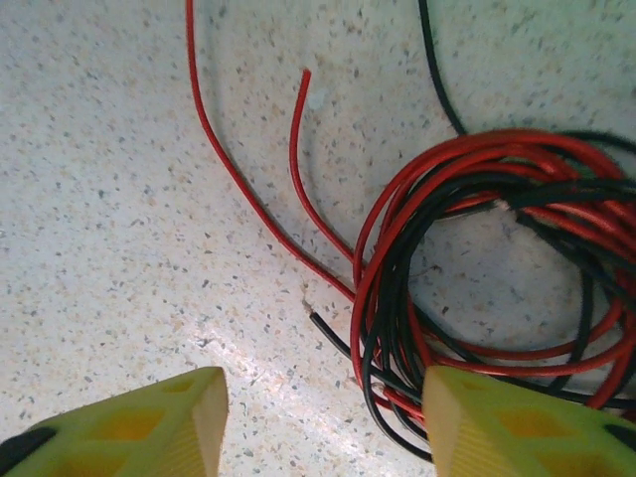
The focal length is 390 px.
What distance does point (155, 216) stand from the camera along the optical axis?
183 millimetres

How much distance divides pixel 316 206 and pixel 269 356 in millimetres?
67

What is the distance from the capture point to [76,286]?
7.65 inches

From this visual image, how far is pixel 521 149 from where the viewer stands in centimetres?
12.7

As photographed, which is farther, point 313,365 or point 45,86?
point 45,86

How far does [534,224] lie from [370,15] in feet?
0.346

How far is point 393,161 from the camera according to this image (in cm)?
15.6

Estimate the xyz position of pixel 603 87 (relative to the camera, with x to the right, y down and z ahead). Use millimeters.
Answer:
(101, -55, 137)

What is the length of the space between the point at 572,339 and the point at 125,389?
0.193 metres

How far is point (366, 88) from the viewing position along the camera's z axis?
0.522 feet

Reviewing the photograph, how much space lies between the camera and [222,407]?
0.298 feet

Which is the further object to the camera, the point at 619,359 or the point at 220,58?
the point at 220,58

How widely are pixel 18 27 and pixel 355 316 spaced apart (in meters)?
0.235

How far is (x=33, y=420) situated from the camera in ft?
0.653

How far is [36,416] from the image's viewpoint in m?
0.199

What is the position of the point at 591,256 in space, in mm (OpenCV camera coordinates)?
(92, 5, 130)

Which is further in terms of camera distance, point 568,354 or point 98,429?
point 568,354

